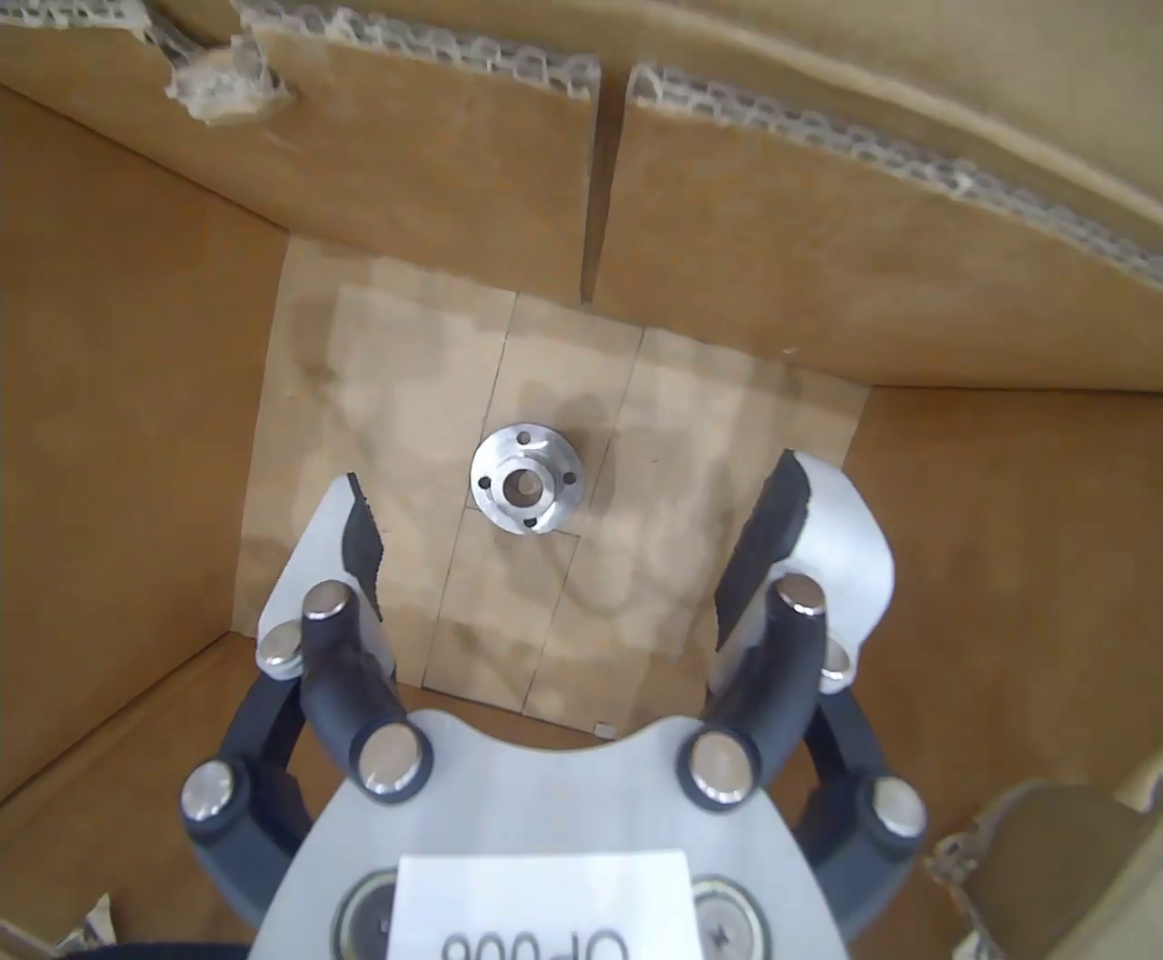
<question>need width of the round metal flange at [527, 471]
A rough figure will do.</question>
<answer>6 cm</answer>
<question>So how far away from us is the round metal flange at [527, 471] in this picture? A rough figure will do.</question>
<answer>22 cm</answer>
